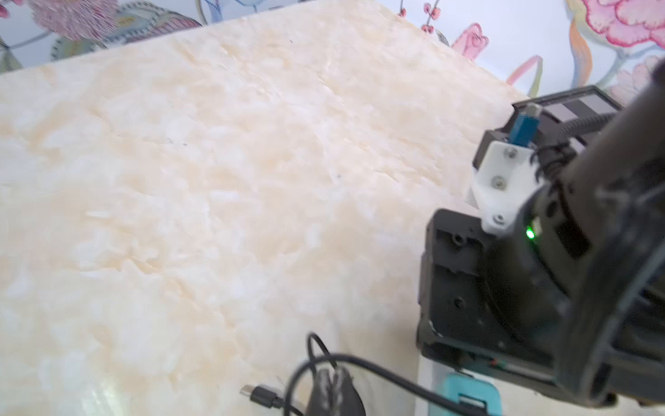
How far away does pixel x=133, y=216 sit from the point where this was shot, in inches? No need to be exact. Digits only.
10

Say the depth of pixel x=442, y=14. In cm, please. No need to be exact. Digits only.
52

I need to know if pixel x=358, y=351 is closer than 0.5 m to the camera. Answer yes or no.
yes

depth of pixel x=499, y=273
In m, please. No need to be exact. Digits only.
0.13

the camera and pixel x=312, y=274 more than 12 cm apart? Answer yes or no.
yes

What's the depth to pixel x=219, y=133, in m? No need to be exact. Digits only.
0.31

